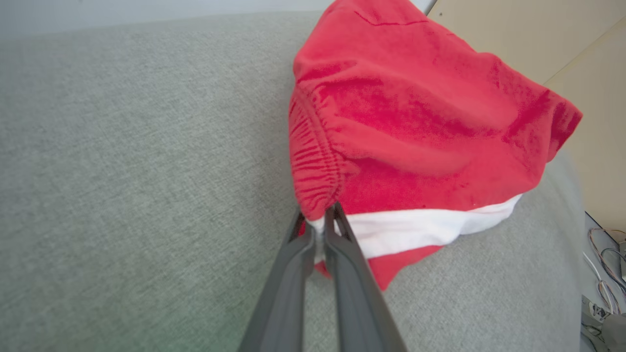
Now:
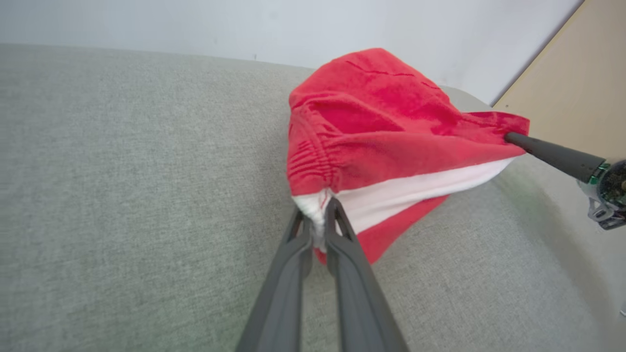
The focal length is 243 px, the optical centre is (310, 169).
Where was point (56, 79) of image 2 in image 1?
out of view
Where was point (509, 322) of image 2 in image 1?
out of view
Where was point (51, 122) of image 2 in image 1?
out of view
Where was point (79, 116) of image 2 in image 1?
out of view
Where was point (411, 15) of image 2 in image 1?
out of view
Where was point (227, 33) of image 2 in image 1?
out of view
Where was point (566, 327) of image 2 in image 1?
out of view
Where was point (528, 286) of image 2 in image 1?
out of view
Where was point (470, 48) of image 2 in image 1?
out of view
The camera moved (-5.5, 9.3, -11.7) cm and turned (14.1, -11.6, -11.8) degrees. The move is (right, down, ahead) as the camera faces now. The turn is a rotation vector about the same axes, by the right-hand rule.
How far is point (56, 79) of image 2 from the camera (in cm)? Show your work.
Same point in image 1: out of view, so can't triangulate
Depth by eye ≈ 17.4 cm
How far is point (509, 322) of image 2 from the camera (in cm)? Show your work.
Same point in image 1: out of view, so can't triangulate
Depth by eye ≈ 14.2 cm
